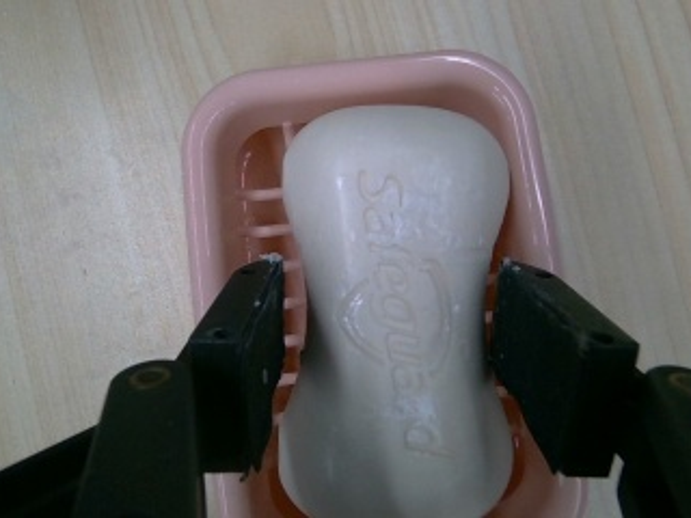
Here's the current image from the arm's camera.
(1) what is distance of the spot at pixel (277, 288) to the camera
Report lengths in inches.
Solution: Maybe 3.5 inches.
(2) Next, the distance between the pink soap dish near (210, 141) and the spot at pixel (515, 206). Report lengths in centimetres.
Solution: It comes to 7.4 centimetres.
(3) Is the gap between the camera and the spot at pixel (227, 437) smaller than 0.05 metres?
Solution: No.
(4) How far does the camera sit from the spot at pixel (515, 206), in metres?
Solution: About 0.113 metres.
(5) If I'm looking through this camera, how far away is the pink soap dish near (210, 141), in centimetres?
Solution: Approximately 10.9 centimetres.
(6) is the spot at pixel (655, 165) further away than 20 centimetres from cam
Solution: No.
